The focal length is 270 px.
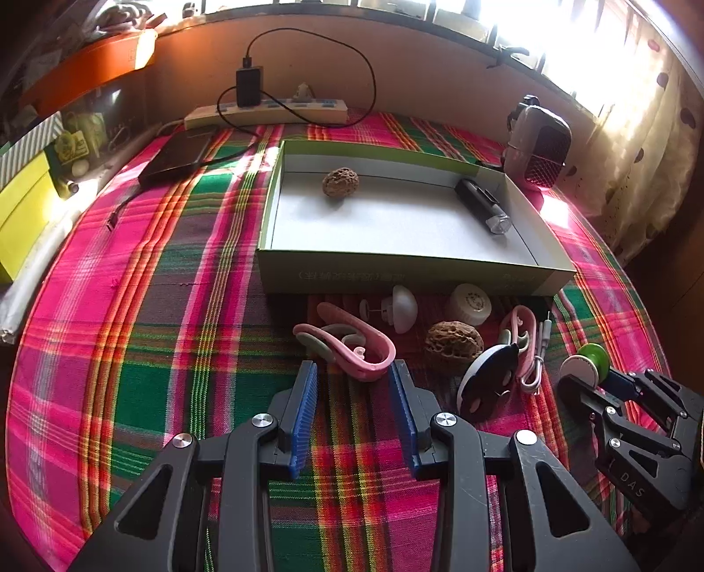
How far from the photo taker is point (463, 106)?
1.385 ft

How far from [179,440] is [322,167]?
0.790 ft

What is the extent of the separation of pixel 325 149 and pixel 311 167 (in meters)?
0.022

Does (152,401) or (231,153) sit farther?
(231,153)

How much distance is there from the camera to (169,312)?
13.8 cm

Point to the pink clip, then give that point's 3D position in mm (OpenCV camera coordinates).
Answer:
(347, 341), at (-2, 20, 129)

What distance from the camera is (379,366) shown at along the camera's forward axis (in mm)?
119

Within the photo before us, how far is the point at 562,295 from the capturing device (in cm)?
19.9

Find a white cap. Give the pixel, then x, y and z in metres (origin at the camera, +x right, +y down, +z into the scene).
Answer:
[470, 303], at (0.070, 0.003, 0.149)

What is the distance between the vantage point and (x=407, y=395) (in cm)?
9.0

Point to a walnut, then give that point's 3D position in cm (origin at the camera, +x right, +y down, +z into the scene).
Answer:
(339, 182), at (-0.9, -9.1, 19.8)

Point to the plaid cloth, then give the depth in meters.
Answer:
(132,308), 0.133 meters

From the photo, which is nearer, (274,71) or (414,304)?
(414,304)

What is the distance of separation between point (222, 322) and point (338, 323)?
6.6cm

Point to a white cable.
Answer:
(538, 366)

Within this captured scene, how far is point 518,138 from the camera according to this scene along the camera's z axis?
26.8 cm

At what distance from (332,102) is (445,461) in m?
0.468

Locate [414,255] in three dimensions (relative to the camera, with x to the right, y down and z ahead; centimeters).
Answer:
(3.3, -2.3, 13.8)

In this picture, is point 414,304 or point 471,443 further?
point 414,304

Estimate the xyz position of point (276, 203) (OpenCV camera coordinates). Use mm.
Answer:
(-57, -73, 190)

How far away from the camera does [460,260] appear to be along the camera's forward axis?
14.4cm

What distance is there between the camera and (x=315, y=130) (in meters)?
0.322

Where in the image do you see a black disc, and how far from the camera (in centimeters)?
[486,387], 11.7 centimeters
